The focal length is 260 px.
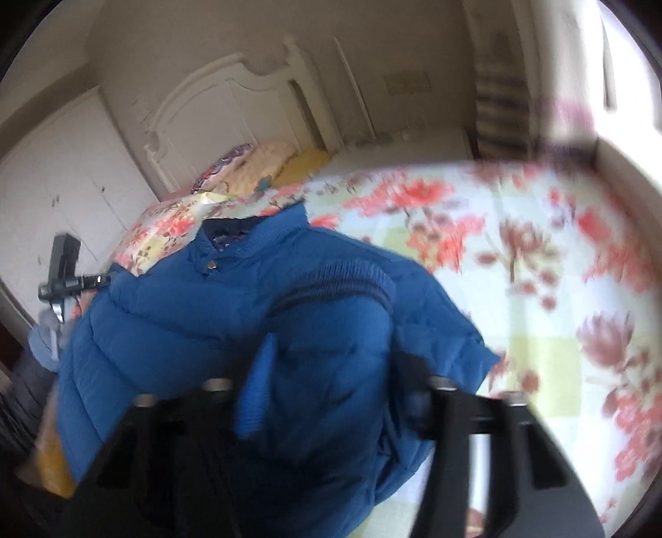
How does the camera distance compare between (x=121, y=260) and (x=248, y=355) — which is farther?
(x=121, y=260)

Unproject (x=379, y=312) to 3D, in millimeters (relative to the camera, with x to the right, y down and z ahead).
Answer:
(23, 18, 121)

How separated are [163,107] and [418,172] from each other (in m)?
1.66

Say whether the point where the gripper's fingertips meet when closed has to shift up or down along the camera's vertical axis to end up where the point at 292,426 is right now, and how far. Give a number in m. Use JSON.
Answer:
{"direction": "down", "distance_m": 0.025}

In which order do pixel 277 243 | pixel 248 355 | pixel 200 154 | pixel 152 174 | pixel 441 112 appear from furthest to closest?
1. pixel 152 174
2. pixel 200 154
3. pixel 441 112
4. pixel 277 243
5. pixel 248 355

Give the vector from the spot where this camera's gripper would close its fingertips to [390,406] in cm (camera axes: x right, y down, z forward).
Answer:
(2.4, 1.9, -3.4)

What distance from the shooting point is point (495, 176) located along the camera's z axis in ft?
0.85

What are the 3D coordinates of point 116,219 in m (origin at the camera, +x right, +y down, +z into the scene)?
(-1.881, -0.481, 1.649)

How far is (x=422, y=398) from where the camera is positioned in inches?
2.92

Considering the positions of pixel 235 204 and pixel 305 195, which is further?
pixel 235 204

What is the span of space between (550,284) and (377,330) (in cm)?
15.4

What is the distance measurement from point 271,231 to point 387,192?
15.4 centimetres

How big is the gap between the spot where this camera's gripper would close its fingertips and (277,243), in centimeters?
14.5

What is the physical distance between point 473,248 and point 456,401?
171 mm

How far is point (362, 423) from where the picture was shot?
87 millimetres

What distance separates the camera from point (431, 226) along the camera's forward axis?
23.8 centimetres

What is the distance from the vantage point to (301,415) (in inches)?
3.67

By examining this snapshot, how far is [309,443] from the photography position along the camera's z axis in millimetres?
84

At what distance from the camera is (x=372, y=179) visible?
0.34 m

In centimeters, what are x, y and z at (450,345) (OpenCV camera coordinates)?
(6.2, 3.7, 12.0)

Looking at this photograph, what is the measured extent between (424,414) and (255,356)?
0.215 feet

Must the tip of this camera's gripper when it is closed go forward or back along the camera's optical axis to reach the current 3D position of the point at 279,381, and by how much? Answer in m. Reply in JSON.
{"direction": "back", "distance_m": 0.024}

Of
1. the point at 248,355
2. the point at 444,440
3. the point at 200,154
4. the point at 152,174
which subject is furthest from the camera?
the point at 152,174

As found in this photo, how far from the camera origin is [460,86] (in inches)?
26.15

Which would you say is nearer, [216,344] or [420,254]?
[216,344]

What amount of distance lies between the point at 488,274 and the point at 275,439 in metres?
0.18

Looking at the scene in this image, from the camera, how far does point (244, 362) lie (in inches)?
3.57
